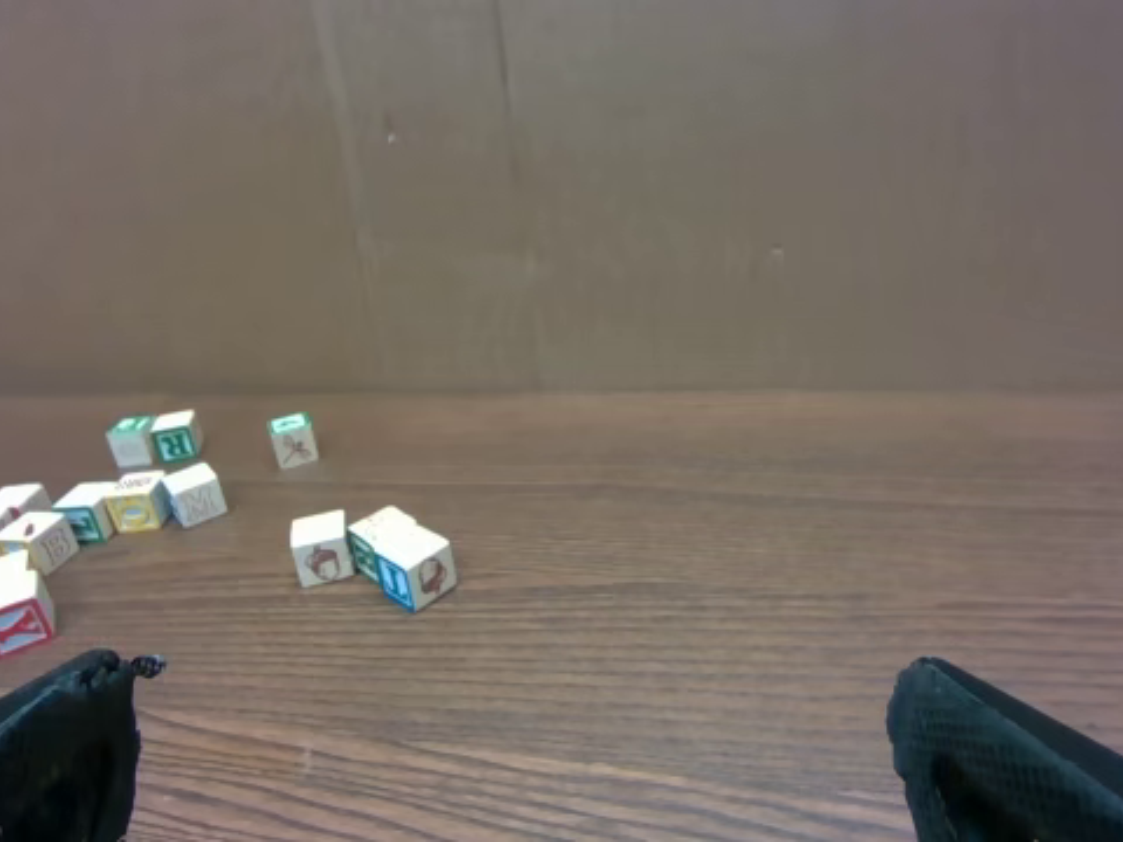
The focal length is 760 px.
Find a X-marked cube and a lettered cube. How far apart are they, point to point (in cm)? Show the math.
X-marked cube: pixel (176, 433), depth ≈ 59.8 cm
Lettered cube: pixel (40, 536), depth ≈ 47.1 cm
Difference across the image ≈ 6.7 cm
Depth difference = 59.8 - 47.1 = 12.7 cm
Total distance = sqrt(difference across the image^2 + depth difference^2) = sqrt(6.7^2 + 12.7^2) = 14.4 cm
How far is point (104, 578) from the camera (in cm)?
46.8
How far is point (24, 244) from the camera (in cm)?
74.8
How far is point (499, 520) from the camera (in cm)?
47.9
